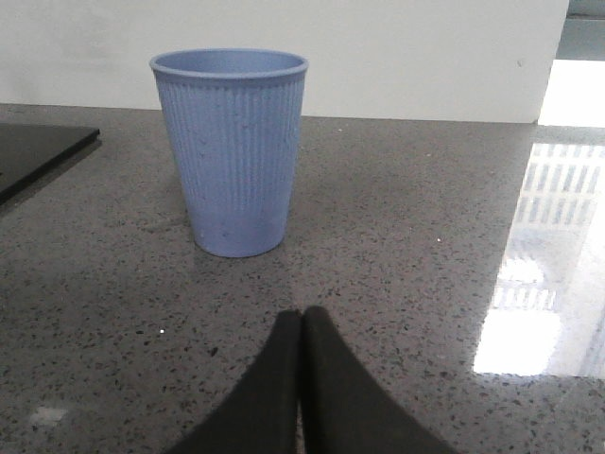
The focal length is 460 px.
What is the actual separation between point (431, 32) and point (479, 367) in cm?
39.8

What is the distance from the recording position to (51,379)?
18.9 cm

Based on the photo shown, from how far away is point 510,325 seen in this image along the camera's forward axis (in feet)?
0.74

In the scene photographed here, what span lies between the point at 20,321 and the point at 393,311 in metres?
0.18

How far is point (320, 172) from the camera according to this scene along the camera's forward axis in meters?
0.40

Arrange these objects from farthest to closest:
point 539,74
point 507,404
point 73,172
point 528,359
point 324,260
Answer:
1. point 539,74
2. point 73,172
3. point 324,260
4. point 528,359
5. point 507,404

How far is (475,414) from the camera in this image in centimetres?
18.0

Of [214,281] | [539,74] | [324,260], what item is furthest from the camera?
[539,74]

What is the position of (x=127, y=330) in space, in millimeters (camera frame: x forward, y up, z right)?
(216, -52, -83)

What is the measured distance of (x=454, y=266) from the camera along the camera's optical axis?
27.2 cm

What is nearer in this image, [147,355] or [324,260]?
[147,355]

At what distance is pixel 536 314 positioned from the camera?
0.23 m

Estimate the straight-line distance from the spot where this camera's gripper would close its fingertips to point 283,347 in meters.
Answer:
0.03

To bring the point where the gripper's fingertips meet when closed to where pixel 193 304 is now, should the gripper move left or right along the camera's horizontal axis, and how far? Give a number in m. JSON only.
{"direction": "left", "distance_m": 0.057}

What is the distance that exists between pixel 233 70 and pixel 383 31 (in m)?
0.27

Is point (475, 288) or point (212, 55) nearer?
point (475, 288)

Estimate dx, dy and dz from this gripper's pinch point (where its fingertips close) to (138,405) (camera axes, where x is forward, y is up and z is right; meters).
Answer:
(0.062, -0.040, -0.065)

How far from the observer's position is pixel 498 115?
535 mm

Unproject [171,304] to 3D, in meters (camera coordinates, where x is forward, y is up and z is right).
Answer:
(0.234, -0.044, -0.068)

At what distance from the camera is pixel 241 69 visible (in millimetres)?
283

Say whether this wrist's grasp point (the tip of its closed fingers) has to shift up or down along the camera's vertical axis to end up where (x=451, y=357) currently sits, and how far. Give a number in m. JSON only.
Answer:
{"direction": "down", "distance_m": 0.030}

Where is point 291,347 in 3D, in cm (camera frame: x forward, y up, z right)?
(9.2, -2.6, -0.3)

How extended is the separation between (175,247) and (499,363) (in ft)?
0.61

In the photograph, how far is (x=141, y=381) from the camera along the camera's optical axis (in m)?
0.19

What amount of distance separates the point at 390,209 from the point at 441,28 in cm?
26.3

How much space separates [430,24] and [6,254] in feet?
1.45

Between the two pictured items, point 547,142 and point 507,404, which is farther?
point 547,142
